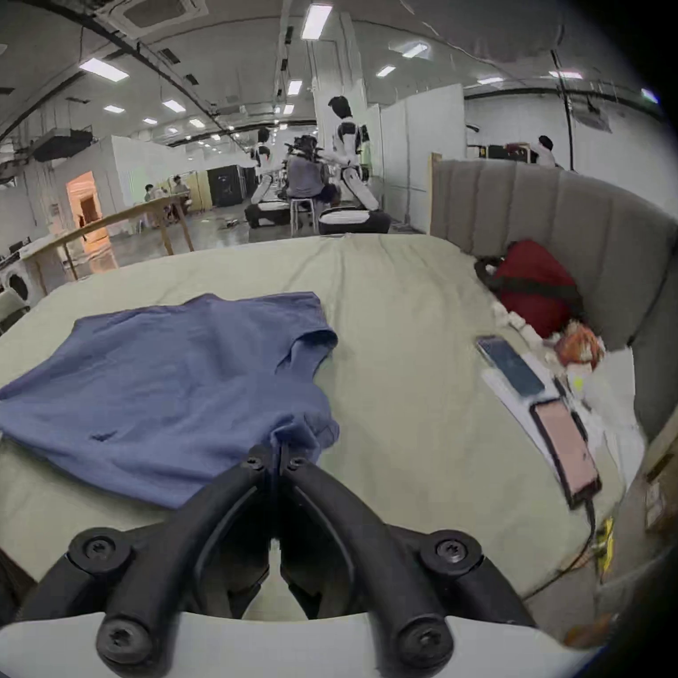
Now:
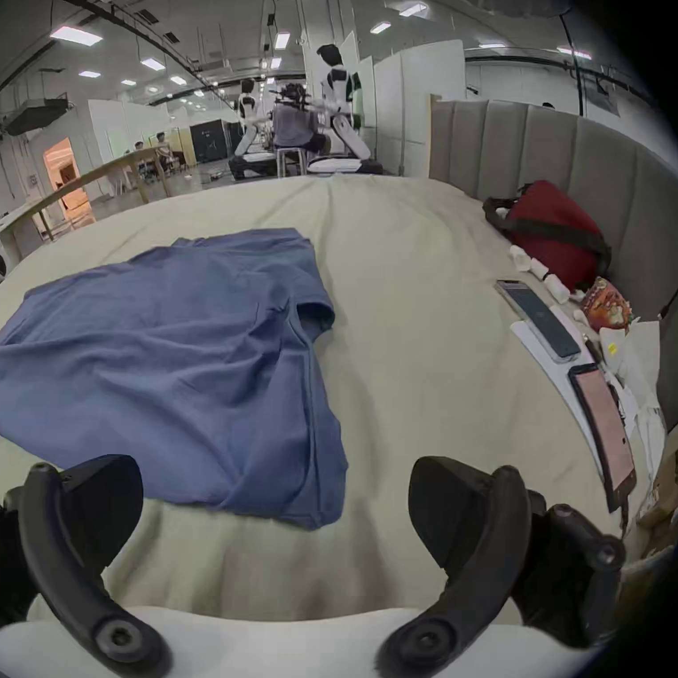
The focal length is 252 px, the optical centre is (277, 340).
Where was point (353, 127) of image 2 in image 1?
[361, 179]
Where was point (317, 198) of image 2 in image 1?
[330, 264]
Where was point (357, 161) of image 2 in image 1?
[366, 212]
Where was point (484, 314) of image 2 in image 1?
[460, 367]
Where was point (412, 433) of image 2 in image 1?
[397, 450]
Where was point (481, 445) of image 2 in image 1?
[447, 459]
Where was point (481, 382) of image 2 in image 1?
[450, 417]
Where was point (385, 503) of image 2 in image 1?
[379, 493]
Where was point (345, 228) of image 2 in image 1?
[355, 297]
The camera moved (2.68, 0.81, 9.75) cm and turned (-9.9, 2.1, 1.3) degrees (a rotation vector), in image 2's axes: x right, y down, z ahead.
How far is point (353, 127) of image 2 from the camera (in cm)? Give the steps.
In image 1: (361, 179)
Lens distortion: too large to triangulate
Estimated depth ≈ 165.1 cm
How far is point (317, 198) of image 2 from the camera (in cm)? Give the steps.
In image 1: (330, 264)
Lens distortion: too large to triangulate
Estimated depth ≈ 52.5 cm
